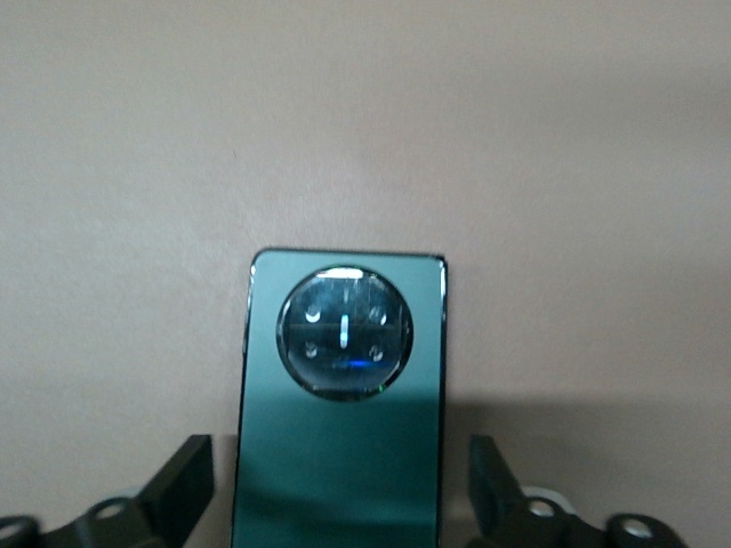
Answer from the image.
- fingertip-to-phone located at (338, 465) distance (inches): 0.6
